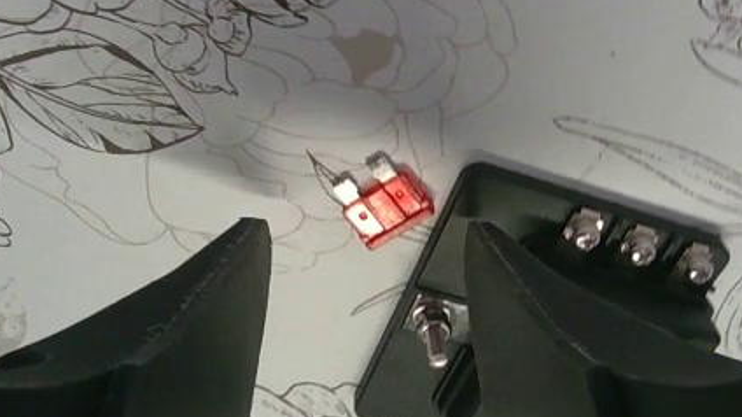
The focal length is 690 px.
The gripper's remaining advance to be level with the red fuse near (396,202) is 0.012 meters.
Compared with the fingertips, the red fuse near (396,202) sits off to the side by 0.012 meters right.
